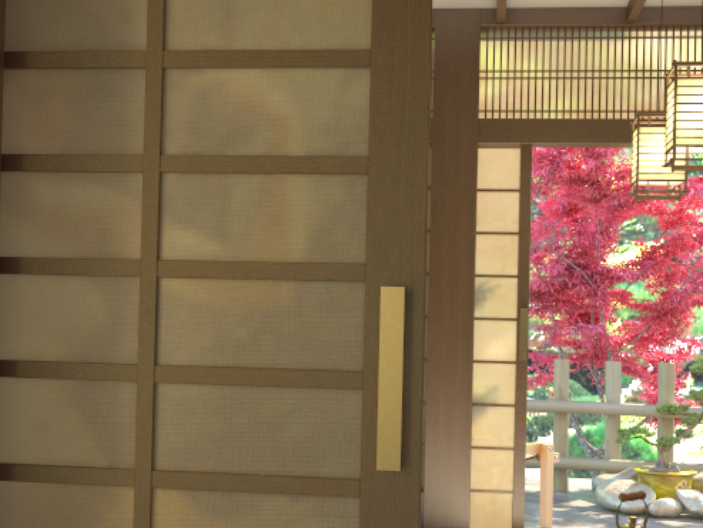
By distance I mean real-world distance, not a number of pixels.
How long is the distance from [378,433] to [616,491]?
23.8 feet

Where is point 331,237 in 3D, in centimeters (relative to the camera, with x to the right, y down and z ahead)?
(-3, -4, 214)

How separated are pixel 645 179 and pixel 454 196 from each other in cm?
170

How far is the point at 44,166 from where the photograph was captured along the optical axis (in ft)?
7.19

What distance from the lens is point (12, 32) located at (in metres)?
2.21

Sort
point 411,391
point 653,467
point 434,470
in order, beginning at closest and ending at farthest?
point 411,391 < point 434,470 < point 653,467

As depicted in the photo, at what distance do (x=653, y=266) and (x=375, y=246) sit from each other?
8.89m

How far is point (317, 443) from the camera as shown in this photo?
2.12m

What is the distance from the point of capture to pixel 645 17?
23.5ft

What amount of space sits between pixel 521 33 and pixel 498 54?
0.18m

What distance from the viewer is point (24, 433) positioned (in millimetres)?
2181

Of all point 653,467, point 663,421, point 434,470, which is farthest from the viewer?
point 663,421

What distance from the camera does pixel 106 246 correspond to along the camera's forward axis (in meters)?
2.18

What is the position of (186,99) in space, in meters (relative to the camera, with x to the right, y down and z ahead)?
(-0.29, -0.28, 2.17)

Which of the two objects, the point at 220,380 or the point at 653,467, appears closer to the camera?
the point at 220,380

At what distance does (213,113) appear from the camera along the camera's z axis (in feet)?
7.10

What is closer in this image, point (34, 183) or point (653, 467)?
point (34, 183)

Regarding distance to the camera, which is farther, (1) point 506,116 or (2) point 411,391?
(1) point 506,116

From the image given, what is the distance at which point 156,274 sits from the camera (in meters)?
2.16

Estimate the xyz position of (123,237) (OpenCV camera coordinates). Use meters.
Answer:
(-0.39, -0.05, 2.17)

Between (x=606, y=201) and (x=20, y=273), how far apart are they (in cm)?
814

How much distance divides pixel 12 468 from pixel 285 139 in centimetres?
74

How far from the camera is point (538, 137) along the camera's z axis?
7.21 meters
